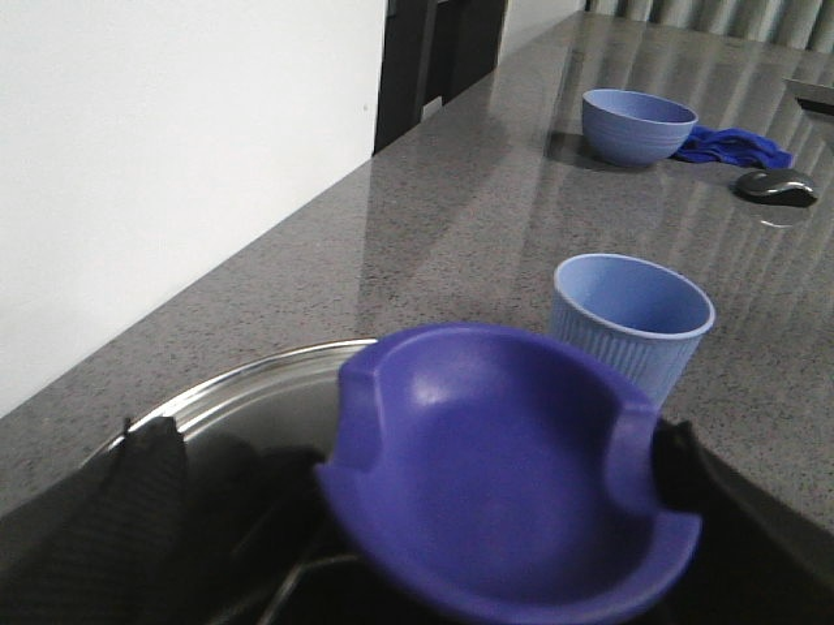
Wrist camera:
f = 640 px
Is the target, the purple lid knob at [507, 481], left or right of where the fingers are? right
